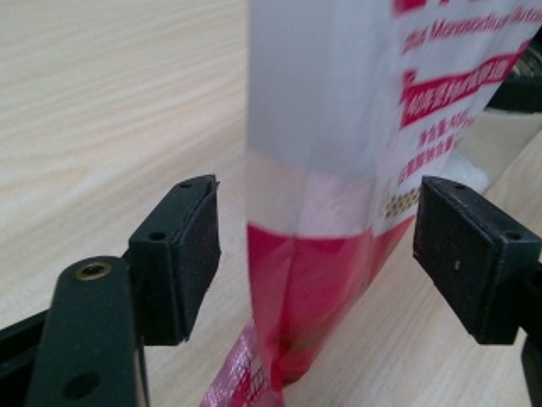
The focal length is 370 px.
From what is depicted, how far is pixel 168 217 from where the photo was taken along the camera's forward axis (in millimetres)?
78

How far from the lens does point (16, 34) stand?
0.252 meters

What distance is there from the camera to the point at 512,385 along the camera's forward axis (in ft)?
0.475

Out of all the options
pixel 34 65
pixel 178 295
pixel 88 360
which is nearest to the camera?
pixel 88 360

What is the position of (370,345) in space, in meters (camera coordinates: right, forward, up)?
(0.041, 0.148, -0.058)

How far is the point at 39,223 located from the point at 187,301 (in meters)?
0.119

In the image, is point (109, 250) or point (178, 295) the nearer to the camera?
point (178, 295)

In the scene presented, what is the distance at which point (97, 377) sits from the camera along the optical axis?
49 mm

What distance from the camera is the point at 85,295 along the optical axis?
0.205 feet

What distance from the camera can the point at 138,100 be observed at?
0.748 ft

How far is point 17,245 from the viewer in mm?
153

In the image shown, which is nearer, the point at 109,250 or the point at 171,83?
the point at 109,250

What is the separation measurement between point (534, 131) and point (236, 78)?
0.188 m

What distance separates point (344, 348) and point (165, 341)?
93mm

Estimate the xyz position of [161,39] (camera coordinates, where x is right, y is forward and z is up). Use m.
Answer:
(-0.082, 0.281, 0.123)

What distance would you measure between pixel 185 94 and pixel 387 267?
0.164 meters

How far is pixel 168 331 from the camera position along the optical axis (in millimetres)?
73

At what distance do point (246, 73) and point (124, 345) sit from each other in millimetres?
247

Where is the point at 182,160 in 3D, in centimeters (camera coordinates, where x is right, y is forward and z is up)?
(-4.7, 20.0, 2.3)

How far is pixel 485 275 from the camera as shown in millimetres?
69

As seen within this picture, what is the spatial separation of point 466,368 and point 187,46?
0.893 ft

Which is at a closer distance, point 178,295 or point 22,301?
point 178,295

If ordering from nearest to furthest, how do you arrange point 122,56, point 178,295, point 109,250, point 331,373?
1. point 178,295
2. point 331,373
3. point 109,250
4. point 122,56
